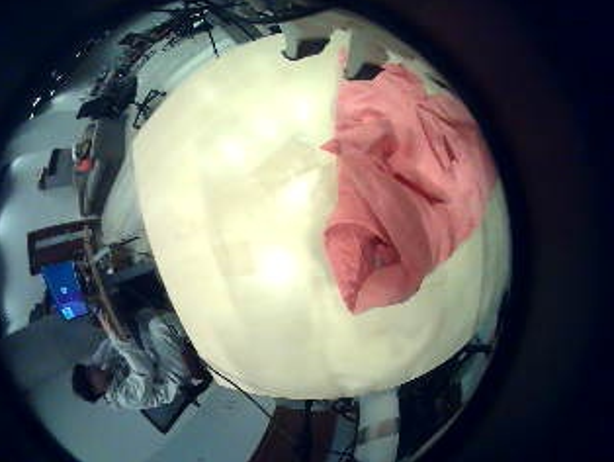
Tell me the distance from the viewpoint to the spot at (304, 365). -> 19.3 centimetres
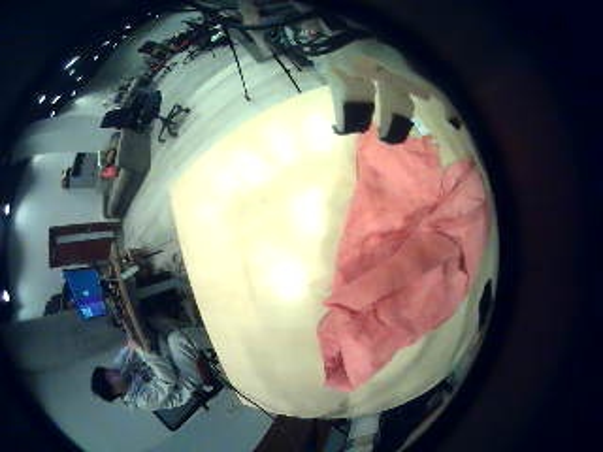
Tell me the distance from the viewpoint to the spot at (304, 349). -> 21.4 centimetres
